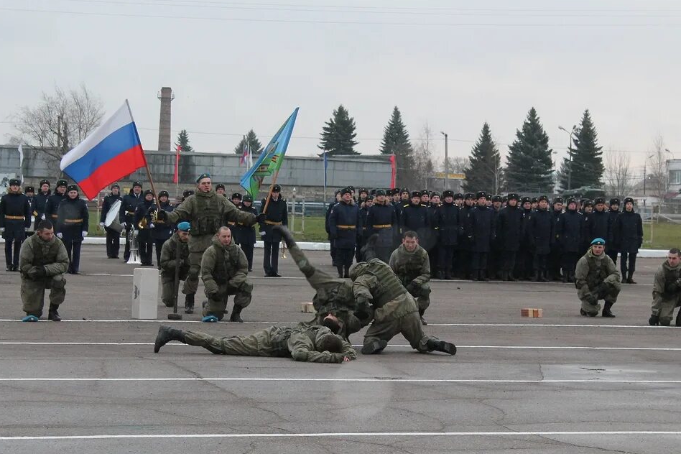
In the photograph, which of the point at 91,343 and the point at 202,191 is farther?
the point at 202,191

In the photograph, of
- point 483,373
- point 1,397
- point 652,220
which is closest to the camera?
point 1,397

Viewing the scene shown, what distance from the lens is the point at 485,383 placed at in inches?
450

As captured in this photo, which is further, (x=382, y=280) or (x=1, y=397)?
(x=382, y=280)

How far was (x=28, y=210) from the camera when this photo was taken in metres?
23.8

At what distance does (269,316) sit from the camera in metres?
17.7

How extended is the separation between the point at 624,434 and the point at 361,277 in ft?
17.4

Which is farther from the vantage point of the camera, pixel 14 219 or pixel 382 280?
pixel 14 219

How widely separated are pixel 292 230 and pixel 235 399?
37179mm

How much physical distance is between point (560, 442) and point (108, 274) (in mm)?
18167

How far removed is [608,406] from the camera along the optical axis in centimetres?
1020

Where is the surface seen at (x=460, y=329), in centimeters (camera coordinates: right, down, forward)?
(200, 170, 1684)

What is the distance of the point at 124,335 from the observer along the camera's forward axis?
14772mm

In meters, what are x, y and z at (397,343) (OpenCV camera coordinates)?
(0.85, 1.74, 15.08)

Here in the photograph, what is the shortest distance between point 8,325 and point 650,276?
20681mm

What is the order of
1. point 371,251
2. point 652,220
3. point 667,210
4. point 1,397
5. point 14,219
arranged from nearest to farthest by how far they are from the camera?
point 1,397 < point 371,251 < point 14,219 < point 652,220 < point 667,210

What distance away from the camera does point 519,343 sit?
15205 millimetres

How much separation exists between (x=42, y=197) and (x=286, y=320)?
11194 mm

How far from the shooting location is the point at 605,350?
582 inches

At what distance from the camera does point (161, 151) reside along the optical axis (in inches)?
2882

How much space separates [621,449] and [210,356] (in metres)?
6.14

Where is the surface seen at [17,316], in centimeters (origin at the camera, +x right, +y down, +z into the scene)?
(-533, 148, 1670)

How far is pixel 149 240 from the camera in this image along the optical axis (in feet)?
88.6
